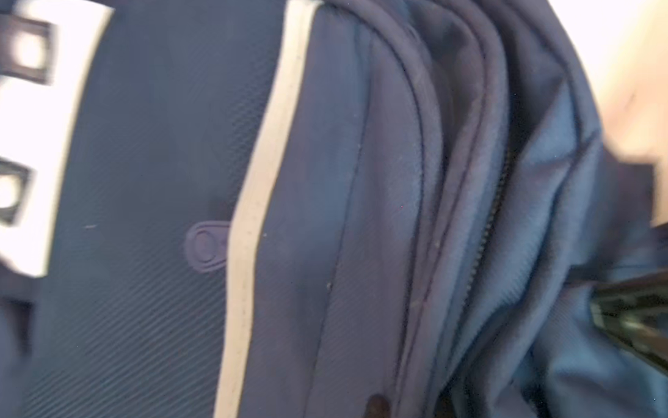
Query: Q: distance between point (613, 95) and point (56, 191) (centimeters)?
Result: Best guess: 24 cm.
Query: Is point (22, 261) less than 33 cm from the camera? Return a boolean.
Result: true
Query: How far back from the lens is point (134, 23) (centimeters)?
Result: About 16 cm from the camera.
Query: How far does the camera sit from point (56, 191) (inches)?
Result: I'd estimate 7 in.
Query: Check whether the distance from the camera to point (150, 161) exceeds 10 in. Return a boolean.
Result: false
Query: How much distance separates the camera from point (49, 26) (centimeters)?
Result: Around 18 cm.
